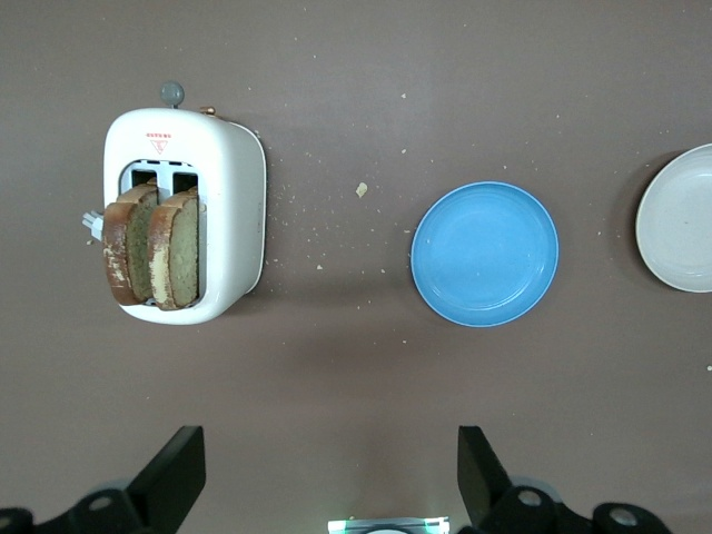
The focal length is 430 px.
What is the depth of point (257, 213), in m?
0.522
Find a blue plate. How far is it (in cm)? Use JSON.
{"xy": [485, 244], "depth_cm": 59.3}
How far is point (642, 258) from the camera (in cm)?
59.9
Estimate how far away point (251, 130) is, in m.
0.566
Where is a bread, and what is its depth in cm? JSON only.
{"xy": [127, 217], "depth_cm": 36.8}
